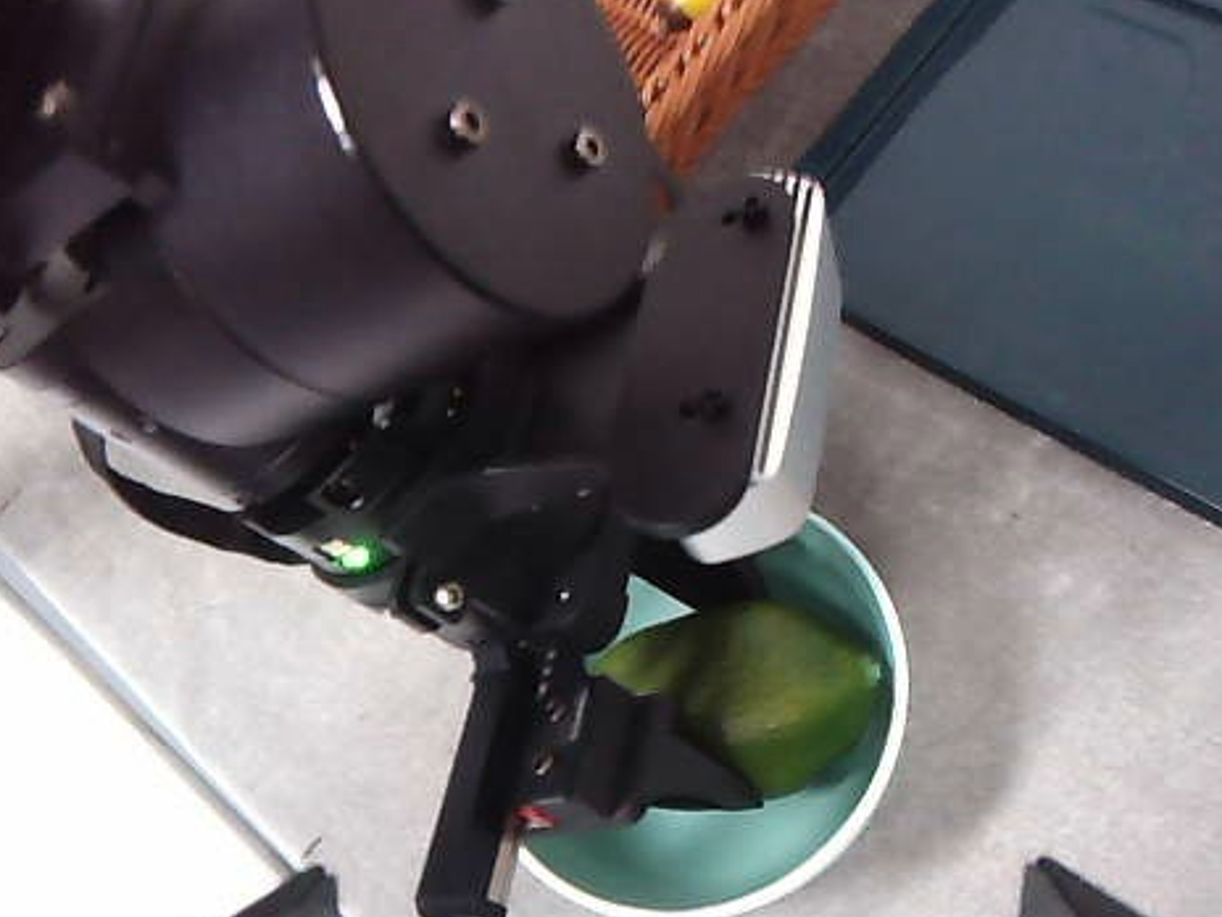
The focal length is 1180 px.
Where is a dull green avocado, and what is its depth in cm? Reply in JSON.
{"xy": [772, 691], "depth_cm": 30.6}
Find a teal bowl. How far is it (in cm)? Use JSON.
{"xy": [667, 868], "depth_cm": 33.0}
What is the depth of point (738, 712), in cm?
30.4
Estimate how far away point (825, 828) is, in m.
0.313
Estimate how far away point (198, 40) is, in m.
0.137
